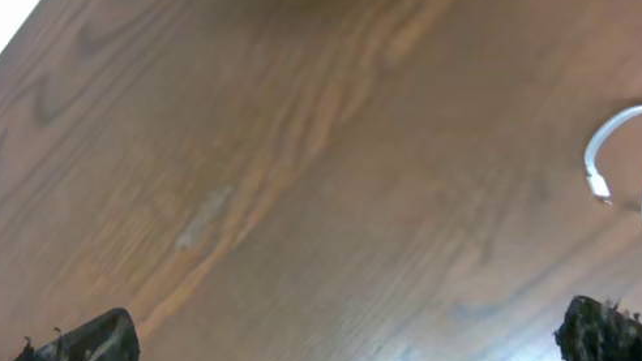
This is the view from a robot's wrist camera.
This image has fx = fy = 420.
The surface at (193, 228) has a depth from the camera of 42.5 centimetres.
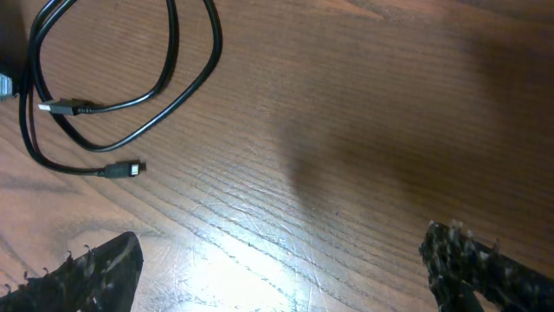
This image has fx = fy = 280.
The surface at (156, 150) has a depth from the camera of 19.9 centimetres.
